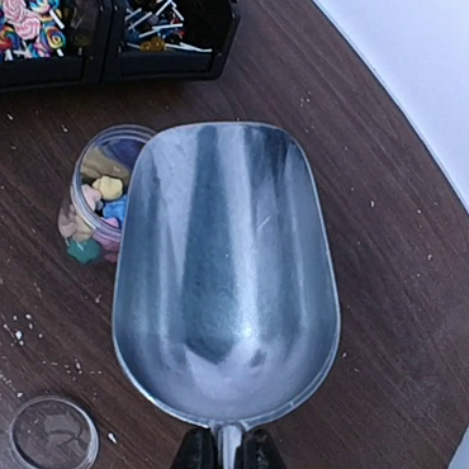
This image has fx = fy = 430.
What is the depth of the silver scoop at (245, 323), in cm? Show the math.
Physical size: about 5.8 cm
Endpoints: (113, 323), (339, 323)
Apparent size = 339 - 113 = 226 px
Distance from the camera = focal length * physical size / apparent size = 430 * 5.8 / 226 = 11.0 cm
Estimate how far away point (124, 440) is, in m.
0.293
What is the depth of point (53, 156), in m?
0.325
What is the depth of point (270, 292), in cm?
12.5
